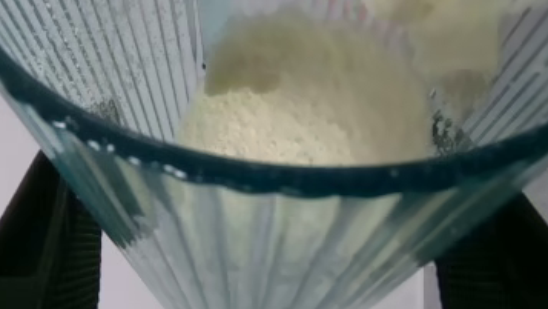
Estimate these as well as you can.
The estimated depth of the spot at pixel (45, 262) from the camera is 0.075 meters.
The depth of the spot at pixel (491, 275) is 0.087 meters.
The spot at pixel (508, 305) has a depth from the camera of 0.082 meters.
The direct distance between the spot at pixel (45, 262) and the spot at pixel (491, 275) works out to 0.073 meters.
The range from the camera to the spot at pixel (59, 251) is 0.077 meters.
